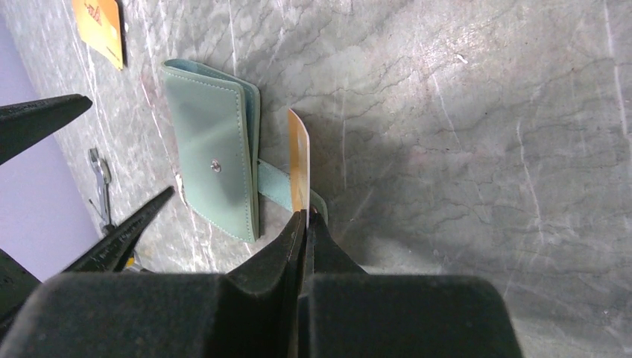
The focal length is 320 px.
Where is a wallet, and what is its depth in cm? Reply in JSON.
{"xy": [214, 101], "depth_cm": 16.9}
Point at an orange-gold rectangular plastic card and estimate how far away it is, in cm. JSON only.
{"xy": [98, 18], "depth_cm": 27.1}
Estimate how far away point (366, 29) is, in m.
0.116
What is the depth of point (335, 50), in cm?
12.8
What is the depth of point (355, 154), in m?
0.138
